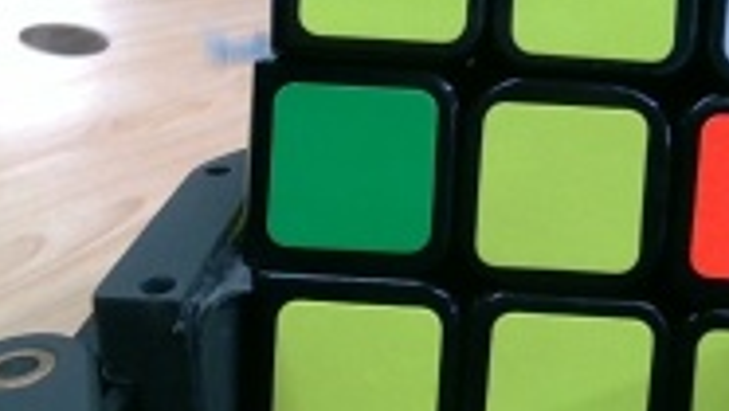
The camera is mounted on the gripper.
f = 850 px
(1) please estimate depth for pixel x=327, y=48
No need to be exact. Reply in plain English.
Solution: Roughly 8 centimetres.
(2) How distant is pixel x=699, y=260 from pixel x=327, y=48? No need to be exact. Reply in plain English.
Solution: Close to 4 centimetres.
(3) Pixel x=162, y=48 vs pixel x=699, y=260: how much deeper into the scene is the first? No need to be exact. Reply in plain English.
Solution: 45 centimetres farther.
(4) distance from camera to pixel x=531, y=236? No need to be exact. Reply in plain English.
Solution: Pixel x=531, y=236 sits about 8 centimetres away.
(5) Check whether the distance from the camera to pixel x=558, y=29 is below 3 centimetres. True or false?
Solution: False
